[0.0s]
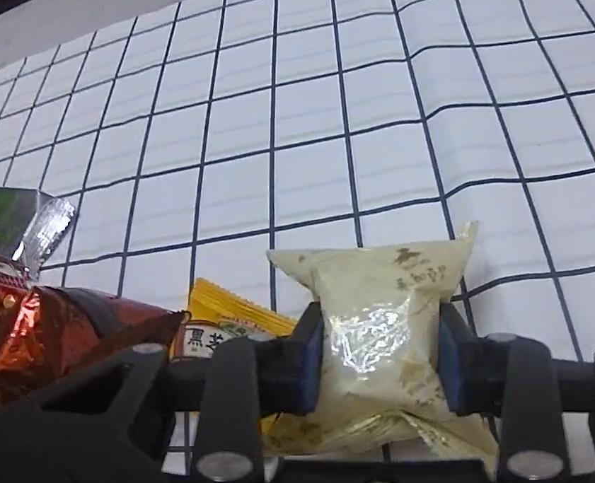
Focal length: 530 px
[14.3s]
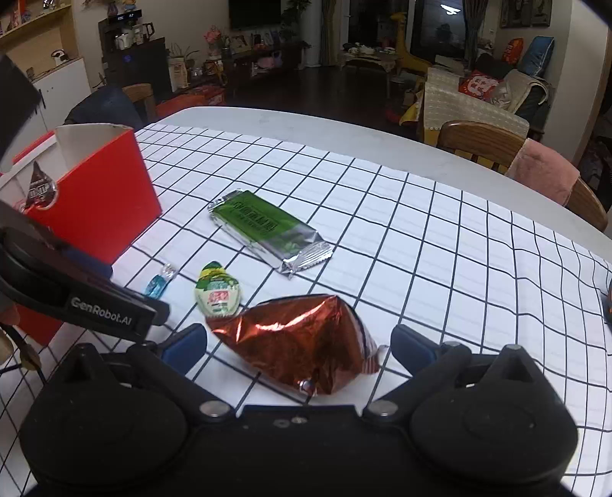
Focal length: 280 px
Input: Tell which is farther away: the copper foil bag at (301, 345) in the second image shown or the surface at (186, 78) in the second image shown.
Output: the surface at (186, 78) in the second image shown
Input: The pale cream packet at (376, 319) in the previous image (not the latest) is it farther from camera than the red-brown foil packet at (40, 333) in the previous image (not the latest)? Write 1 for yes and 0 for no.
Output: 0
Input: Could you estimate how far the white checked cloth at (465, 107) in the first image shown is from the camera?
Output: approximately 240 mm
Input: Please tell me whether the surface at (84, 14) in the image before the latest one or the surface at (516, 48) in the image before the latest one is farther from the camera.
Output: the surface at (84, 14) in the image before the latest one
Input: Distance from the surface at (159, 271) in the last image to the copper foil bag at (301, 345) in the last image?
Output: approximately 175 mm
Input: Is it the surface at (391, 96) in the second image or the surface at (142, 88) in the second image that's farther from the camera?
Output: the surface at (391, 96) in the second image
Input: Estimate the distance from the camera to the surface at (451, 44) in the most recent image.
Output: approximately 2845 mm
